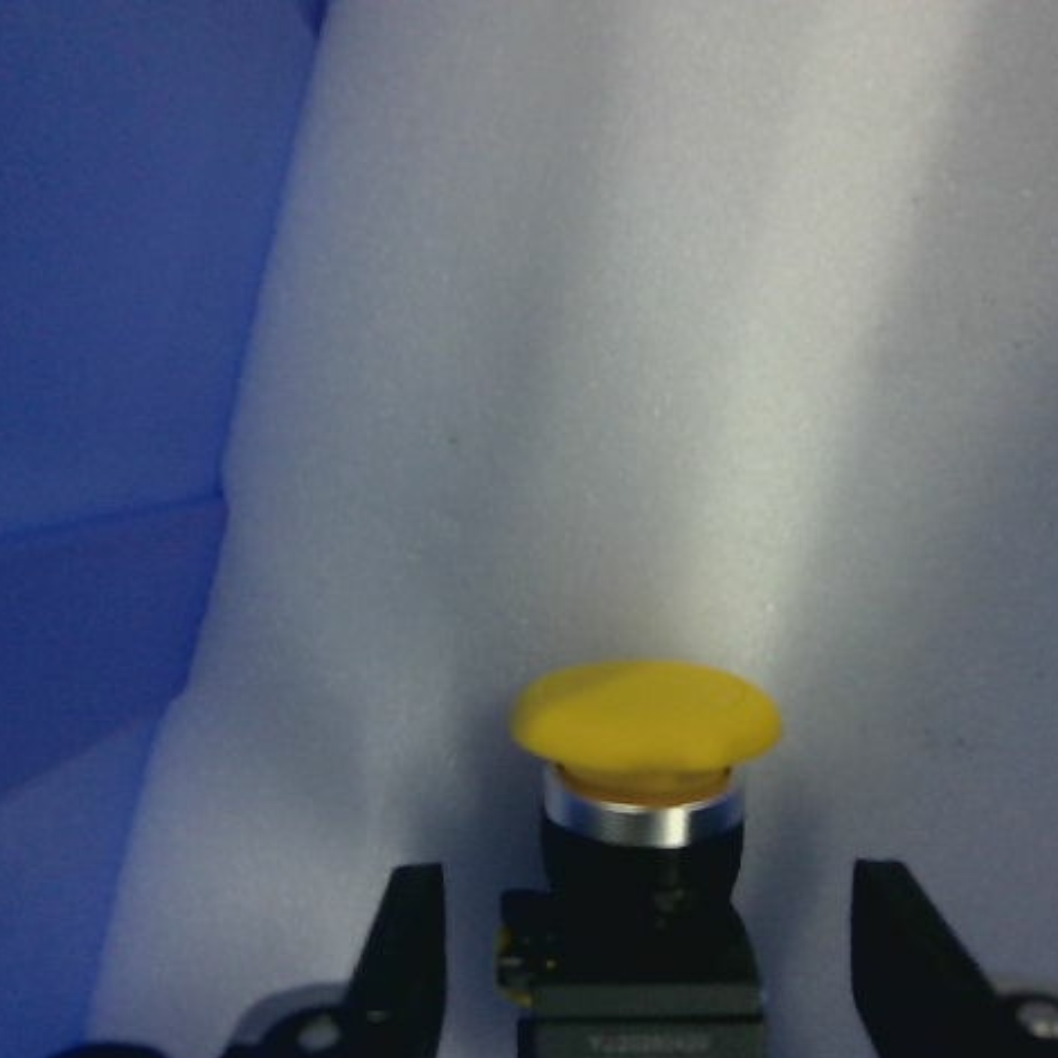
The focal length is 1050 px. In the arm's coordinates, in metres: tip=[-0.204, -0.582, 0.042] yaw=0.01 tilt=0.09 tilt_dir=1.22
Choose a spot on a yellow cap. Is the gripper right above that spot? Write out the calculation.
Yellow cap: at (638, 730)
Spot straight below the gripper: (646, 917)
Offset right in the picture ≈ -0.002 m
Offset up in the picture ≈ 0.032 m
Picture right, in the arm's axes = (cos(yaw), sin(yaw)) = (cos(0.01), sin(0.01)) = (1.000, 0.010)
Picture up, in the arm's axes = (-sin(yaw), cos(yaw)) = (-0.010, 1.000)
Move = offset right × picture right + offset up × picture up = -0.002 × (1.000, 0.010) + 0.032 × (-0.010, 1.000) = (-0.002, 0.032) m
Goal = tip + move = (-0.204, -0.582) + (-0.002, 0.032) = (-0.206, -0.550) m
Length of the move = √((-0.002)² + 0.032²) = 0.032 m
Lined up (within 0.02 m)? 0.032 ≥ 0.02, so no
